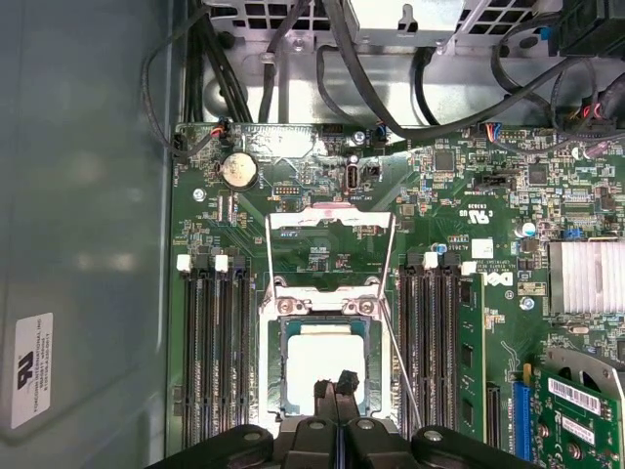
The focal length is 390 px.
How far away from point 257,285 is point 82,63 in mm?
138

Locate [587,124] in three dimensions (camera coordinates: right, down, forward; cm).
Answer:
(16.8, -7.0, 23.2)

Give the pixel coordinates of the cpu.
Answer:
(314, 361)

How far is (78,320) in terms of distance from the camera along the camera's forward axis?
13.5 centimetres

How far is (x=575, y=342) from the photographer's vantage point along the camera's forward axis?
23.0 cm

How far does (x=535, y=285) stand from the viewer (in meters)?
0.232

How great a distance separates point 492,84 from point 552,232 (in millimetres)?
103

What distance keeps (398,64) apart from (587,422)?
22.3cm

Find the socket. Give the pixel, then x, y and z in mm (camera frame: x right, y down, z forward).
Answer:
[275, 366], at (-20, 73, 223)

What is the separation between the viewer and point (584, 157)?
9.35 inches

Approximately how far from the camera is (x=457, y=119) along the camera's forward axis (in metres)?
0.251

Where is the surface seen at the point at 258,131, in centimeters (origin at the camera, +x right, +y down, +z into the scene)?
(-3.2, -6.5, 23.3)

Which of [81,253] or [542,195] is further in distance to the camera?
[542,195]

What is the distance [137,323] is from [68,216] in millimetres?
77

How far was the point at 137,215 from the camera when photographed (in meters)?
0.185

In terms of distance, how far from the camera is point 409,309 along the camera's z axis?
0.225m

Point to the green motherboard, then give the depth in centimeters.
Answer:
(469, 225), 23.3 centimeters

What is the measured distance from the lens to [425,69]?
0.252 meters

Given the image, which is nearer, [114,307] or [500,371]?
[114,307]

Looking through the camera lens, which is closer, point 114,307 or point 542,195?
point 114,307
